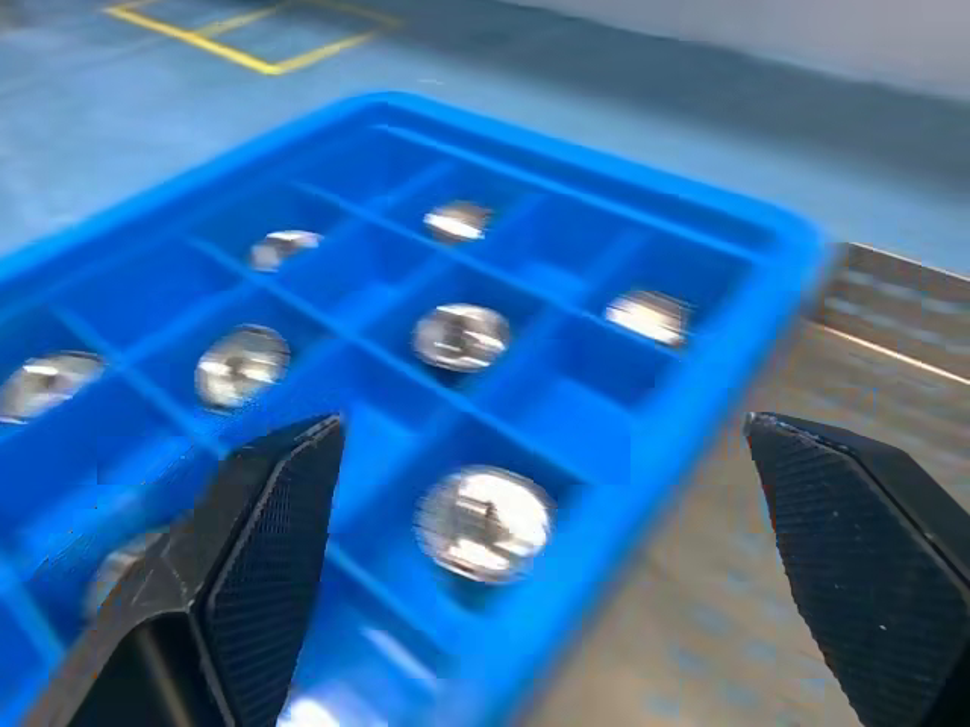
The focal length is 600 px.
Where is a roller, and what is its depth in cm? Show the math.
Location: (485, 521)
Opposite edges: (456, 575), (507, 472)
Size in pixels = sqrt((507 - 456)^2 + (575 - 472)^2) = 115 px
True size ≈ 3.9 cm
Depth = focal length * true size / size in pixels = 600 * 3.9 / 115 = 20.3 cm
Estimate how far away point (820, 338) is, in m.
0.294
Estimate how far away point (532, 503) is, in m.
0.203
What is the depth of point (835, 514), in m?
0.079
